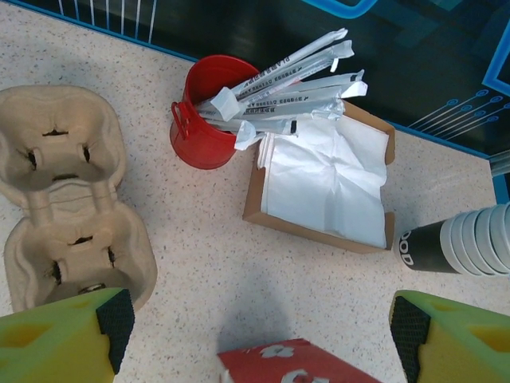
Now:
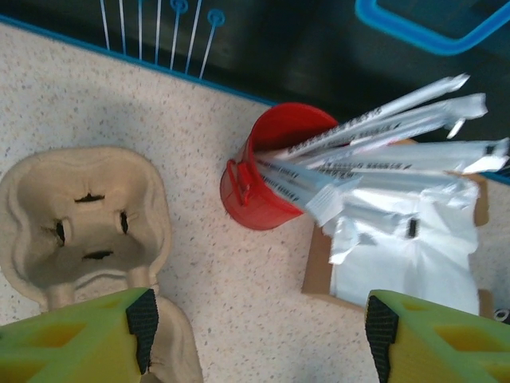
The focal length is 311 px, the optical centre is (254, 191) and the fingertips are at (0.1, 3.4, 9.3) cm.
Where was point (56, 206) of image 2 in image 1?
[27, 138]
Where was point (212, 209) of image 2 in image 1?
[163, 152]
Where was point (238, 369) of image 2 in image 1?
[190, 278]
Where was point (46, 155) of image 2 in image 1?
[17, 89]
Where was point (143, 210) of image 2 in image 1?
[102, 137]
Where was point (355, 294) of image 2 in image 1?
[283, 213]
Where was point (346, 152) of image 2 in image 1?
[264, 92]
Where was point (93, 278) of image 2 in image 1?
[63, 185]
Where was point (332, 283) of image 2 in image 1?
[263, 204]
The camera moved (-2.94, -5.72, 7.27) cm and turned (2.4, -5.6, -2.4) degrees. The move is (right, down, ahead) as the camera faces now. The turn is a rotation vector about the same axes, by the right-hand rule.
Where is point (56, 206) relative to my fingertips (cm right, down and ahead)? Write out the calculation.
In image 1: (27, 138)
Lens distortion: small
Corrected for the turn = (27, 138) rotated by (-2.4, 5.6, 2.4) degrees = (74, 146)
Disparity in y = 146 - 206 = -60 px
Pixels from centre = 146 - 191 = -45 px
Depth = (focal length × move down - pixels from centre × move ahead) / disparity = (311 × (-5.72) - (-45) × 7.27) / (-60) = (-1778.92 - (-327.15)) / (-60) = -1451.77 / (-60) = 24.2 cm
Right of the camera ≈ -15.6 cm
Down from the camera ≈ 1.2 cm
Offset = (right, down, depth) - fingertips = (-15.6, 1.2, 24.2) - (0.1, 3.4, 9.3) = (-15.7, -2.2, 14.9) cm
If I closed now, would that point be between the fingertips? no
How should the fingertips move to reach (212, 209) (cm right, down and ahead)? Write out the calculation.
In image 1: (163, 152)
Lens distortion: small
Corrected for the turn = (163, 152) rotated by (-2.4, 5.6, 2.4) degrees = (197, 163)
Disparity in y = 163 - 209 = -46 px
Pixels from centre = 163 - 191 = -28 px
Depth = (focal length × move down - pixels from centre × move ahead) / disparity = (311 × (-5.72) - (-28) × 7.27) / (-46) = (-1778.92 - (-203.56)) / (-46) = -1575.36 / (-46) = 34.2 cm
Right of the camera = (x - centre x) × depth / focal length = (212 - 254) × 34.2 / 311 = -4.6 cm
Down from the camera = (y - centre y) × depth / focal length = (209 - 191) × 34.2 / 311 = 2.0 cm
Offset = (right, down, depth) - fingertips = (-4.6, 2.0, 34.2) - (0.1, 3.4, 9.3) = (-4.7, -1.4, 24.9) cm
If I closed now, would that point be between the fingertips? no
